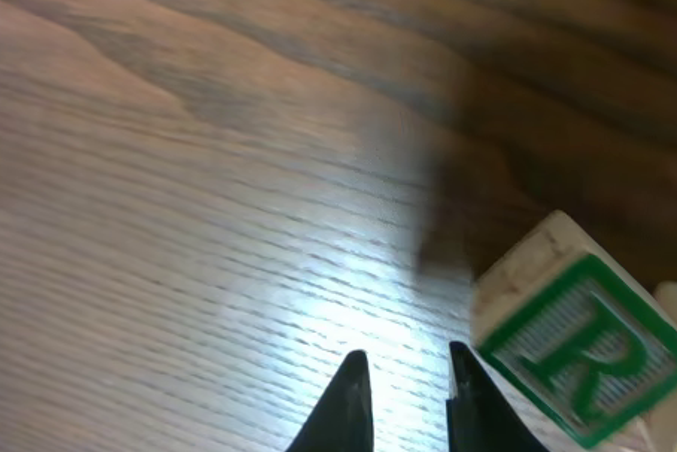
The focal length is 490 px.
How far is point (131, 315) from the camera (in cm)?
13.6
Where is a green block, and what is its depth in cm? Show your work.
Pixel: (588, 349)
Edges: (532, 295), (646, 409)
Apparent span = √((646 - 532)² + (409 - 295)²) = 161 px
Actual span ≈ 2.8 cm
Depth = focal length · actual span / apparent span = 490 · 2.8 / 161 = 8.5 cm
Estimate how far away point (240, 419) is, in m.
0.14
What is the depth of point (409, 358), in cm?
12.4
